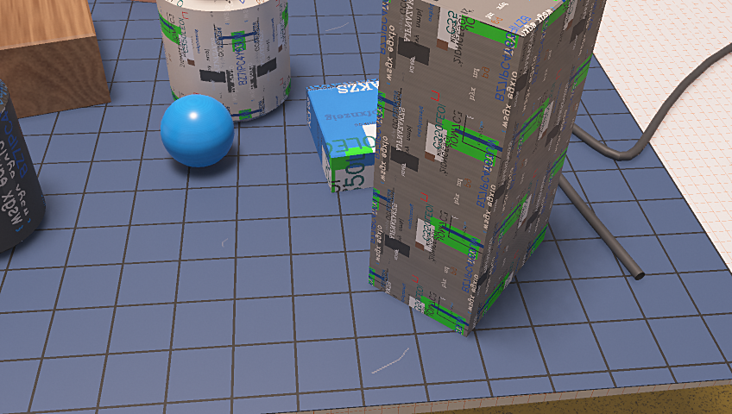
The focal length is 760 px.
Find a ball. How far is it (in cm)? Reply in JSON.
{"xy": [197, 130], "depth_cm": 42.9}
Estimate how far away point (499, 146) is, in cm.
29.1
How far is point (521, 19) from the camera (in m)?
0.27
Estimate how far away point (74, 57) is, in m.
0.47
